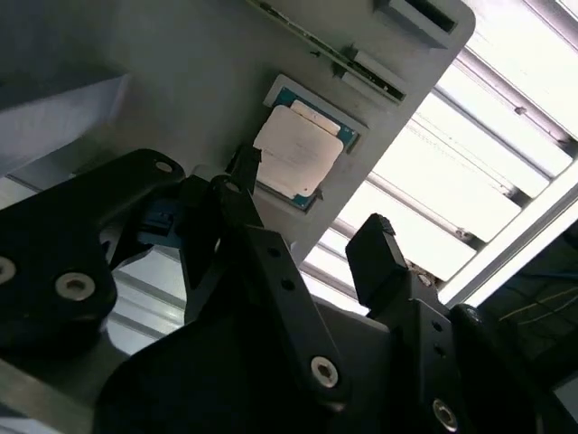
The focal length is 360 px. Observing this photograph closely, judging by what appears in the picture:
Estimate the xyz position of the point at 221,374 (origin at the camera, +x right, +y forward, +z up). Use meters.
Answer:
(-0.012, 0.066, -0.030)

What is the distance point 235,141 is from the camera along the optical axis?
0.20 m

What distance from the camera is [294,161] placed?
0.640 feet

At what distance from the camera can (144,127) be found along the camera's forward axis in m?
0.20

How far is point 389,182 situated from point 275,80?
93 millimetres

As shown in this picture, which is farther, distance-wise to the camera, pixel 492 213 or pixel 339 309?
pixel 492 213

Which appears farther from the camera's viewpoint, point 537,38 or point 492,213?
point 492,213

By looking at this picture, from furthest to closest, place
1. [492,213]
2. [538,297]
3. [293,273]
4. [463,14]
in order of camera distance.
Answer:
[538,297] → [492,213] → [463,14] → [293,273]

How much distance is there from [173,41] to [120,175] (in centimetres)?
11.7

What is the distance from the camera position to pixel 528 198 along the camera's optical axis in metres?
0.23

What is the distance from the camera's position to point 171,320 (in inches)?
10.95

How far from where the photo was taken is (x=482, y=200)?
229 millimetres

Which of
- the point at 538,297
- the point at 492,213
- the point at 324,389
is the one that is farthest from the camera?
the point at 538,297

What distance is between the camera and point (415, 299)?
0.10 metres

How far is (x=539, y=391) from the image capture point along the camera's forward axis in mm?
91

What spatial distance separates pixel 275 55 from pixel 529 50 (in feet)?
0.45

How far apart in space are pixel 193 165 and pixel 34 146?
0.287 feet

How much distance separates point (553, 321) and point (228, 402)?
5.459 feet

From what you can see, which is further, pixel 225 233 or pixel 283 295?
pixel 225 233

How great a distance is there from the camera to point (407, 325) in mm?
93

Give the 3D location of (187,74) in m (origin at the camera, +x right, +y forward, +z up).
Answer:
(-0.053, 0.189, 0.074)

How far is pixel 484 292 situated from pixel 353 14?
211mm

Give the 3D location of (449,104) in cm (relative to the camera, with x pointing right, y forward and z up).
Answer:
(9.2, 20.2, 6.2)
